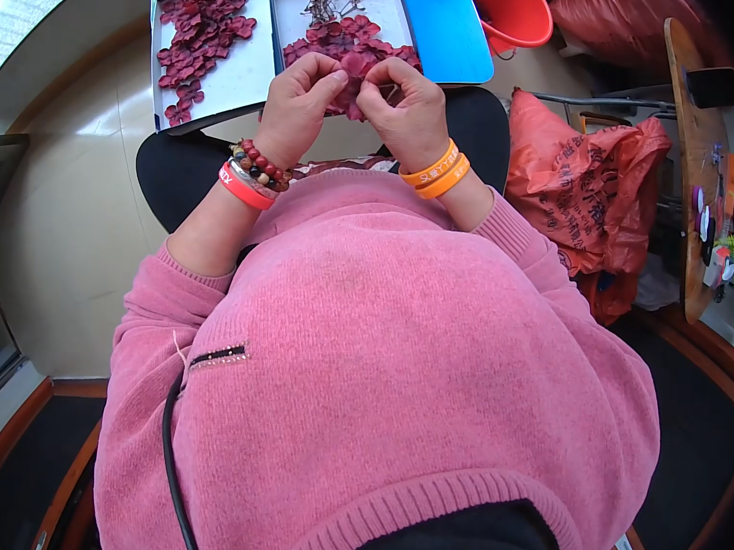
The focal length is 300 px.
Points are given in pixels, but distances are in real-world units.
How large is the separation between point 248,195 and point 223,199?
0.077 feet

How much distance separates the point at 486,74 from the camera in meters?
0.414

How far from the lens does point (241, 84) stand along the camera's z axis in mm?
366

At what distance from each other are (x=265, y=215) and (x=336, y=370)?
0.718 feet

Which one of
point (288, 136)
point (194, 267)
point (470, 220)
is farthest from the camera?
point (470, 220)

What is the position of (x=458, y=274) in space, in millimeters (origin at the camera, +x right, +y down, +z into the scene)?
(52, 0, 162)

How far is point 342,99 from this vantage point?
0.248 meters

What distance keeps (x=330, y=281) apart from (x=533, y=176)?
0.624 metres

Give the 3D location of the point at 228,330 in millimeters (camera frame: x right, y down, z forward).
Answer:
(-70, 29, 136)

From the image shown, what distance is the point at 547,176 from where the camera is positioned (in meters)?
0.584

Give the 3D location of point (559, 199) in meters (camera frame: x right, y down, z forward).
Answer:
(0.477, -0.183, 0.597)

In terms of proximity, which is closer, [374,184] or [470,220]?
[470,220]

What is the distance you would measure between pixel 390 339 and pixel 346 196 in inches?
7.10

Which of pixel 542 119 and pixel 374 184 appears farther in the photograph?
pixel 542 119

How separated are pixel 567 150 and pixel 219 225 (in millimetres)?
744

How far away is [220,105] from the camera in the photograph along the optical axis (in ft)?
1.218

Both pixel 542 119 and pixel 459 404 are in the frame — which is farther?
pixel 542 119

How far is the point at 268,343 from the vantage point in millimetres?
132

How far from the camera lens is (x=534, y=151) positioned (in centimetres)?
58.6

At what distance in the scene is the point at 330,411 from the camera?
0.125 m

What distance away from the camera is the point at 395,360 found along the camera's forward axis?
0.481ft

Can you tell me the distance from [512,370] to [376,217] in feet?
0.461

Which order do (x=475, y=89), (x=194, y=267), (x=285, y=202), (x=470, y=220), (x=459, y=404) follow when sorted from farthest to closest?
(x=475, y=89) → (x=285, y=202) → (x=470, y=220) → (x=194, y=267) → (x=459, y=404)
